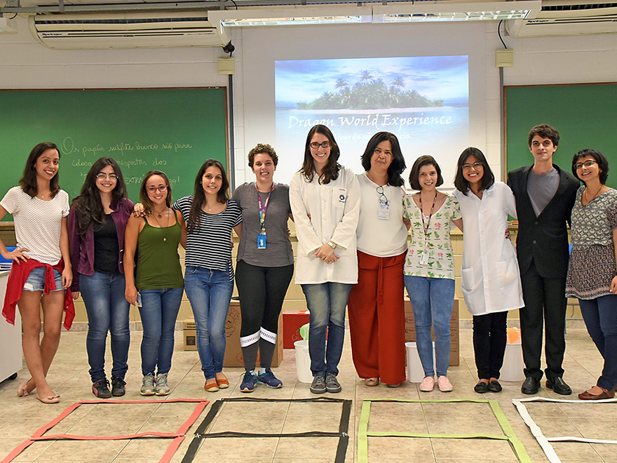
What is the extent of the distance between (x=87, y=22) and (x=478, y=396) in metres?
4.49

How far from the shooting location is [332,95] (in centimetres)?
584

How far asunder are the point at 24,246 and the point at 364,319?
6.99 ft

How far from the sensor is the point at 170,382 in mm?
4019

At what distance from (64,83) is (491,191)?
174 inches

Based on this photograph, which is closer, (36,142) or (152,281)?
(152,281)

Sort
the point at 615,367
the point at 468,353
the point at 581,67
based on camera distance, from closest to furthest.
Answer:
the point at 615,367 < the point at 468,353 < the point at 581,67

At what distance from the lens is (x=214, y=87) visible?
19.2ft

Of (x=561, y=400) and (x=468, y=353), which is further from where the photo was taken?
(x=468, y=353)

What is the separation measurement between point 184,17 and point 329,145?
97.3 inches

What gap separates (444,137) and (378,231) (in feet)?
8.03

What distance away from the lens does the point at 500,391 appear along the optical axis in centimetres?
366

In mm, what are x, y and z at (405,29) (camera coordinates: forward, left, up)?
(5754, -950, 1979)

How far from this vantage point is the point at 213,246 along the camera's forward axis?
3.64m

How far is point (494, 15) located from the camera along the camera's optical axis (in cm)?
484

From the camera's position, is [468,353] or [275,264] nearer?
[275,264]

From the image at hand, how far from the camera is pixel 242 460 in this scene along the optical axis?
2671 mm

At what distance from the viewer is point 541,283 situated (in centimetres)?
355

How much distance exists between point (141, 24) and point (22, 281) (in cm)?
283

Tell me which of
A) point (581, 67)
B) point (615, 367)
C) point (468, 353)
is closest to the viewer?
point (615, 367)

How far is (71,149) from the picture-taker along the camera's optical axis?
19.4 feet

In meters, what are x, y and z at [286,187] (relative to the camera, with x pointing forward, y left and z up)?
(3.81, 0.14, 0.28)

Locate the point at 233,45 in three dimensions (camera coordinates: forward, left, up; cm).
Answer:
(578, 74, 182)
